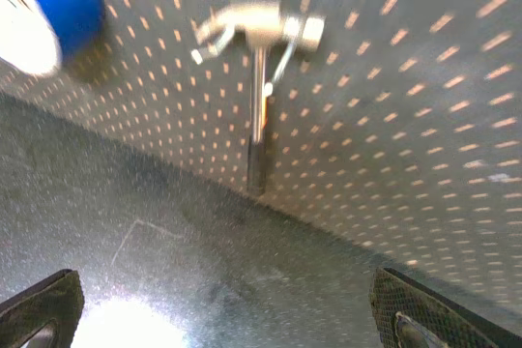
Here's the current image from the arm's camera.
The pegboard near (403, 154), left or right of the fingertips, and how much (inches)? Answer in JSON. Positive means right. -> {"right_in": 4.9}
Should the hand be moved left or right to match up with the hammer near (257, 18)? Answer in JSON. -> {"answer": "right"}
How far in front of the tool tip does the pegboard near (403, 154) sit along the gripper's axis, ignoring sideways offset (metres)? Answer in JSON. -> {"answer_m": 0.137}
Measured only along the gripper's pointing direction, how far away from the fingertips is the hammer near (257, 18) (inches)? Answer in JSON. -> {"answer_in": 5.1}
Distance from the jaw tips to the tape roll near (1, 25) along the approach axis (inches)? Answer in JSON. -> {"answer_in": 7.2}
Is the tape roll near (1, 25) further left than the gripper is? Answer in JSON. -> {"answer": true}
